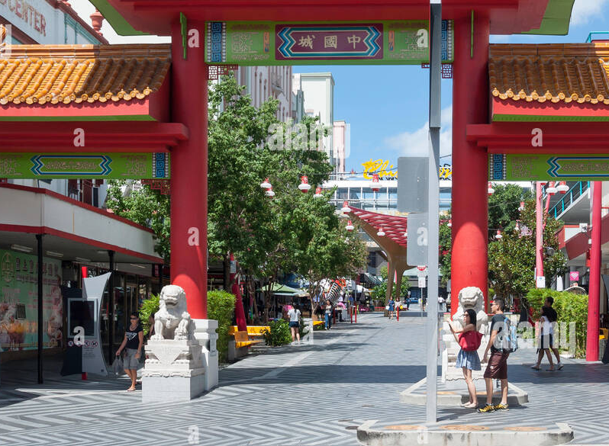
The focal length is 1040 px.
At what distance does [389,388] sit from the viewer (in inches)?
763

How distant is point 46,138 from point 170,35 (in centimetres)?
293

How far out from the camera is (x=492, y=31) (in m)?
19.5

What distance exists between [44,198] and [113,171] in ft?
14.4

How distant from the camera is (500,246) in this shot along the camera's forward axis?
48.0 metres

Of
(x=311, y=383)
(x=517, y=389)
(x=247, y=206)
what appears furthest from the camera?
(x=247, y=206)

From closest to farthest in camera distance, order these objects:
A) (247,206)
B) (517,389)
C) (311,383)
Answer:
(517,389)
(311,383)
(247,206)

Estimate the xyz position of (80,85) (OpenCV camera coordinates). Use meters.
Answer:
(-4.00, -2.47, 18.55)

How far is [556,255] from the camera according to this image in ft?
153

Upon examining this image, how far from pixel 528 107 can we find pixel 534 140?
98 centimetres

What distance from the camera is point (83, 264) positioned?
35.8 meters

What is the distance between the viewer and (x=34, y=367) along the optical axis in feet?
86.3

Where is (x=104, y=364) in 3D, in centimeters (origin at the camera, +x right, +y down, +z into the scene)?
(-434, 305, 2277)

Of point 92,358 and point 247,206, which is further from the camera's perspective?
point 247,206

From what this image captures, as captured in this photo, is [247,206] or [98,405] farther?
[247,206]

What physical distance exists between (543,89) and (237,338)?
1713cm

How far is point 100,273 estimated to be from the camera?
37.9 m

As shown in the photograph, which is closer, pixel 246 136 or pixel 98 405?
pixel 98 405

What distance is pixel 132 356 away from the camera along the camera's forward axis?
20.2 m

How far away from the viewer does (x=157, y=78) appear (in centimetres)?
1818

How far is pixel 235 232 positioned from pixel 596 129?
1553cm

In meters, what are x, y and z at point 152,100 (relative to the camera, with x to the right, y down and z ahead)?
(-2.57, -2.07, 17.51)

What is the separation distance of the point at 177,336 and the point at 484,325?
17.1 ft
